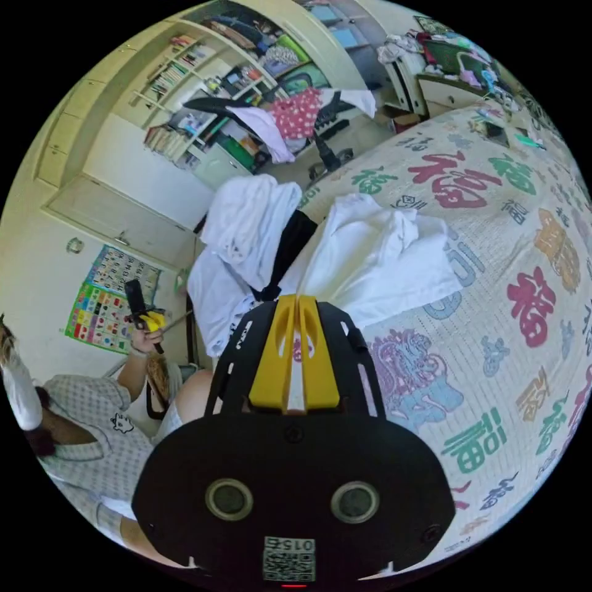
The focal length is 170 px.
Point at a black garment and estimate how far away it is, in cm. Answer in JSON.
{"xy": [299, 229], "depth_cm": 27.9}
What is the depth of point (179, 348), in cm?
126.3
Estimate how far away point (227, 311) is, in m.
0.342
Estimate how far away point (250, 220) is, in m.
0.245
